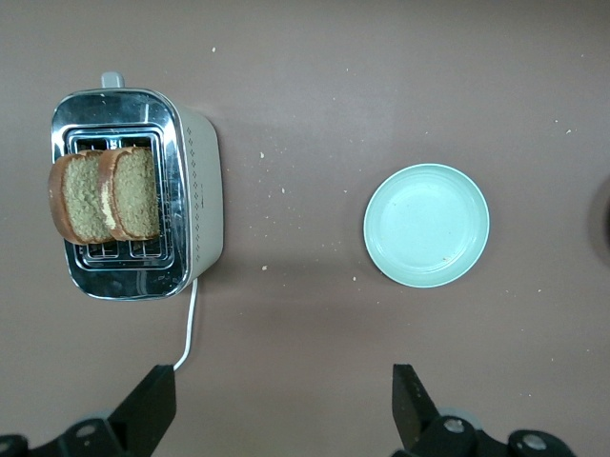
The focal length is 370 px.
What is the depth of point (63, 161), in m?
0.39
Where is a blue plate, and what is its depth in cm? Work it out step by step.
Position in the image: (426, 218)
Opposite edges: (364, 225), (489, 225)
Span in pixels = 489 - 364 = 125 px
Actual span ~ 19.7 cm
Depth = focal length * actual span / span in pixels = 370 * 19.7 / 125 = 58.3 cm
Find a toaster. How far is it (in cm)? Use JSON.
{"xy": [112, 116], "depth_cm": 41.1}
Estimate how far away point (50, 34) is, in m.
0.57
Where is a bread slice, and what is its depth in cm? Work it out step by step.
Position in the image: (128, 189)
Opposite edges: (123, 147), (132, 239)
Span in pixels = sqrt((132 - 123)**2 + (239 - 147)**2) = 92 px
Actual span ~ 10.1 cm
Depth = focal length * actual span / span in pixels = 370 * 10.1 / 92 = 40.6 cm
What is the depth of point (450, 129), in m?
0.58
